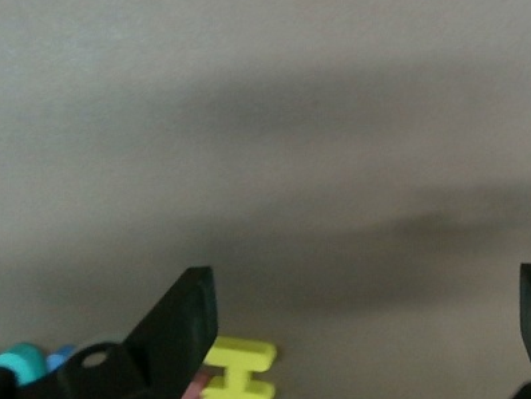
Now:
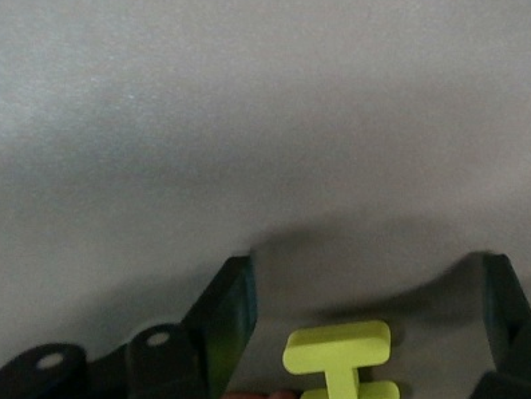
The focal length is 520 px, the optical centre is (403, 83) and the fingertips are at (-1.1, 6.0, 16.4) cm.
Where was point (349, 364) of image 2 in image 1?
[244, 366]
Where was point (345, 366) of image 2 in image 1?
[242, 366]
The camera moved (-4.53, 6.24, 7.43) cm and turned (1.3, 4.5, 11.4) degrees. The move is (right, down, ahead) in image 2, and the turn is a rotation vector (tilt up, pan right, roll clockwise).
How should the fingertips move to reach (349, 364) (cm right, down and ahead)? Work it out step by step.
Same point in image 1: (244, 366)
Lens distortion: small
Corrected for the turn = (244, 366) rotated by (-1.3, -4.5, -11.4) degrees = (259, 419)
Disparity in x = 259 - 349 = -90 px
Pixels from centre = 259 - 403 = -144 px
Depth = (focal length × move right - pixels from centre × move ahead) / disparity = (520 × (-4.53) - (-144) × 7.43) / (-90) = (-2355.6 - (-1069.92)) / (-90) = -1285.68 / (-90) = 14.3 cm
Right of the camera = (x - centre x) × depth / focal length = (349 - 403) × 14.3 / 520 = -1.5 cm
Down from the camera = (y - centre y) × depth / focal length = (364 - 83) × 14.3 / 520 = 7.7 cm
Offset = (right, down, depth) - fingertips = (-1.5, 7.7, 14.3) - (-1.1, 6.0, 16.4) = (-0.4, 1.7, -2.1) cm
If I closed now, would that point be between the fingertips? maybe
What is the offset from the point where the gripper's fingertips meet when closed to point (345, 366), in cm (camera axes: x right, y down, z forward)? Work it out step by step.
Same point in image 1: (242, 366)
Lens distortion: small
Corrected for the turn = (242, 366) rotated by (-1.3, -4.5, -11.4) degrees = (257, 420)
Disparity in x = 257 - 345 = -88 px
Pixels from centre = 257 - 403 = -146 px
Depth = (focal length × move right - pixels from centre × move ahead) / disparity = (520 × (-4.53) - (-146) × 7.43) / (-88) = (-2355.6 - (-1084.78)) / (-88) = -1270.82 / (-88) = 14.4 cm
Right of the camera = (x - centre x) × depth / focal length = (345 - 403) × 14.4 / 520 = -1.6 cm
Down from the camera = (y - centre y) × depth / focal length = (366 - 83) × 14.4 / 520 = 7.8 cm
Offset = (right, down, depth) - fingertips = (-1.6, 7.8, 14.4) - (-1.1, 6.0, 16.4) = (-0.5, 1.8, -2.0) cm
If I closed now, would that point be between the fingertips? maybe
